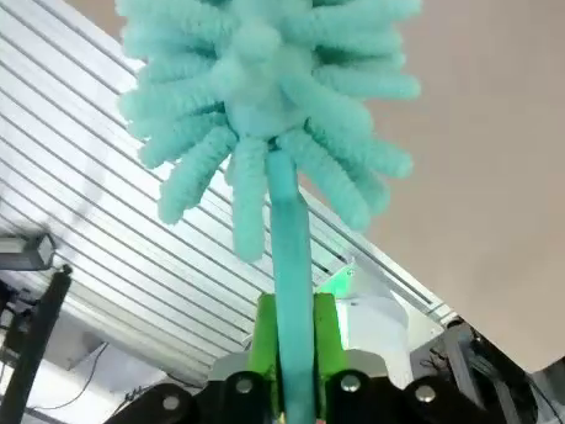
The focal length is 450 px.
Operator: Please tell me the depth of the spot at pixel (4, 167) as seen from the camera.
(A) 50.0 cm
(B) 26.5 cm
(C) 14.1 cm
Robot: A
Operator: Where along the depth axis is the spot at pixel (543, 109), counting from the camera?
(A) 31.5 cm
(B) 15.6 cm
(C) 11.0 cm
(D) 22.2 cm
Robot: A
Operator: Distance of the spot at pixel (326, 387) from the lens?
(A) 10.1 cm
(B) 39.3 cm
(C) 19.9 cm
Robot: A
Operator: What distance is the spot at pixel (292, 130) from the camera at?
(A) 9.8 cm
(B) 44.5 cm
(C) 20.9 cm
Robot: A
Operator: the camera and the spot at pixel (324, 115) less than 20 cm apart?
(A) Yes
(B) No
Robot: A
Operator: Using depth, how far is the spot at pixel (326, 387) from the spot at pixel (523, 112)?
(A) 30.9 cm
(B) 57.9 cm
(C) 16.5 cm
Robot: A
